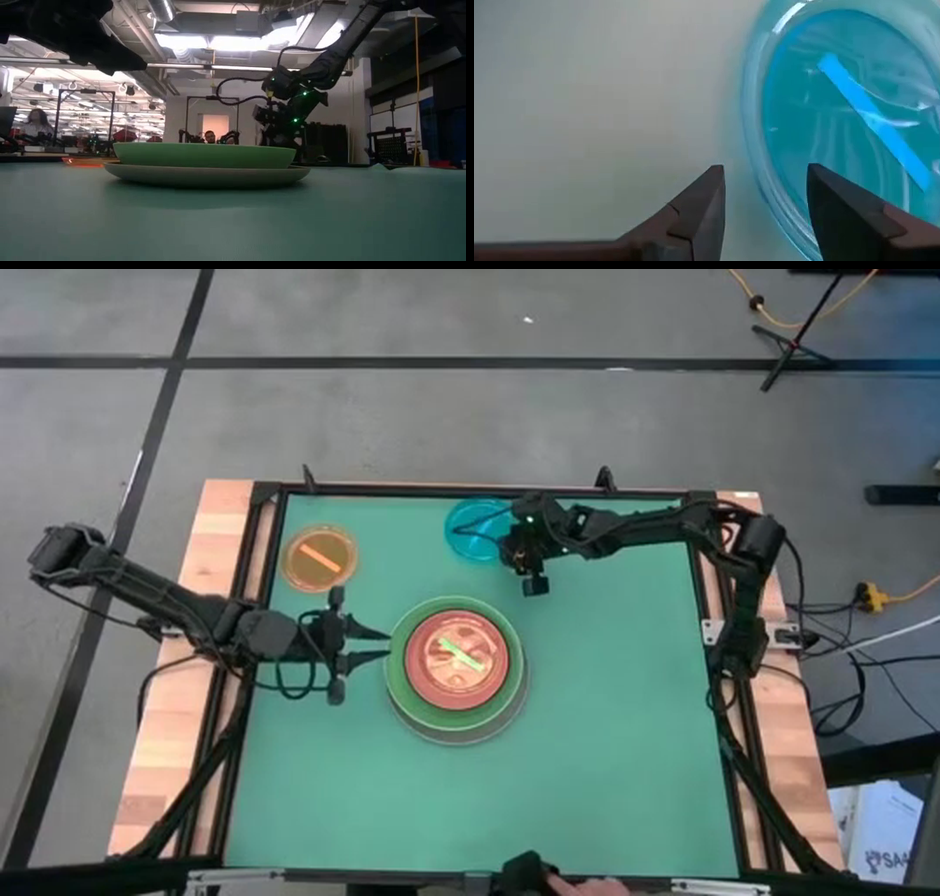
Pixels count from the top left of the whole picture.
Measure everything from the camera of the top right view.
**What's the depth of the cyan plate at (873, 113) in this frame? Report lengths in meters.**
0.15 m

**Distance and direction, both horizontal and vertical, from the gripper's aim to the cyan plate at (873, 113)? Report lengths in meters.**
Right by 0.06 m / up by 0.01 m

